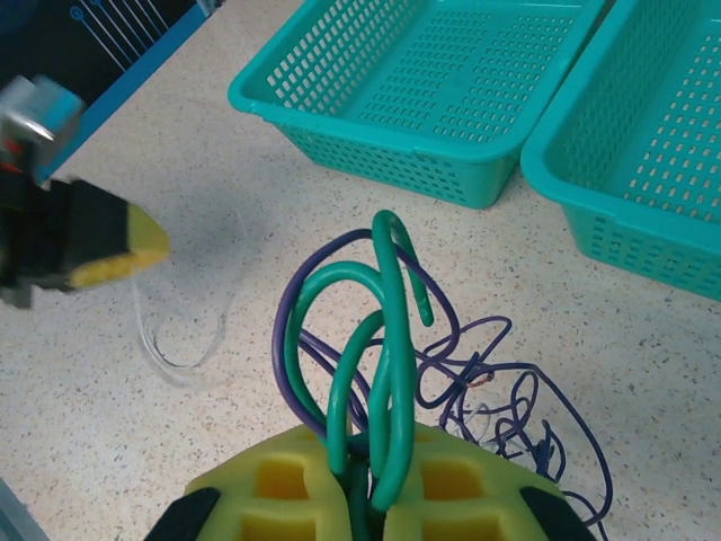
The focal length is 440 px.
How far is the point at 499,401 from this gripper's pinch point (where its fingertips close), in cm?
22.0

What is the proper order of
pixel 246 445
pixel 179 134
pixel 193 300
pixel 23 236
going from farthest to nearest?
1. pixel 179 134
2. pixel 193 300
3. pixel 246 445
4. pixel 23 236

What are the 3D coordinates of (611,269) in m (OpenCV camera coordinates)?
(0.177, -0.004, 0.312)

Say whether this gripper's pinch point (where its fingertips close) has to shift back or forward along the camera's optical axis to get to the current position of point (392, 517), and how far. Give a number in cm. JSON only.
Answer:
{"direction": "back", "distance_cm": 3.7}

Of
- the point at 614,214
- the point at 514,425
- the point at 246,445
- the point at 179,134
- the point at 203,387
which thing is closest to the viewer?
the point at 614,214

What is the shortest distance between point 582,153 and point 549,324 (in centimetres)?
11.8

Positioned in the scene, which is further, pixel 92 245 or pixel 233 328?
pixel 233 328

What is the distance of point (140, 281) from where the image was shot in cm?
44.3

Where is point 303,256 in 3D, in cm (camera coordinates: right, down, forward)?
(-5.3, -1.7, 39.8)

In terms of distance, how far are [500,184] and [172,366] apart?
0.312 meters

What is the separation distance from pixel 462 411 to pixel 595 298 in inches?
4.83

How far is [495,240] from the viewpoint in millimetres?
351

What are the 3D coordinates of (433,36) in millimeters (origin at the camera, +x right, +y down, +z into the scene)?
(82, -274, 504)

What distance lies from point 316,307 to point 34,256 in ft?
0.636

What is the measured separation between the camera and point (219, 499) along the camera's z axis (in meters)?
0.060

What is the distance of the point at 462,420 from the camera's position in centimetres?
28.7

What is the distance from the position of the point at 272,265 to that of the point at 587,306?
26.0cm

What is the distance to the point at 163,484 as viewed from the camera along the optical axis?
0.325 meters

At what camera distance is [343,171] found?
0.439 m

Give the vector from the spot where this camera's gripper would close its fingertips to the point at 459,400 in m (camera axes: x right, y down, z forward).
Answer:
(0.063, 0.049, 0.202)

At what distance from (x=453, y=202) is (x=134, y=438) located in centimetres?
32.4

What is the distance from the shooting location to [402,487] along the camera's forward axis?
63 millimetres

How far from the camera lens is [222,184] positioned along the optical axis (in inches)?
19.05

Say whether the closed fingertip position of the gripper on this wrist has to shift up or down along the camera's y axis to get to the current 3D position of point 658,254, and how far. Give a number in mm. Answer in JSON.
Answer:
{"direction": "up", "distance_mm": 47}

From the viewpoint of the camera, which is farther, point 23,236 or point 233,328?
point 233,328

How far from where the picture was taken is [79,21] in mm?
645

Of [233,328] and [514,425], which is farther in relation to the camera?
[233,328]
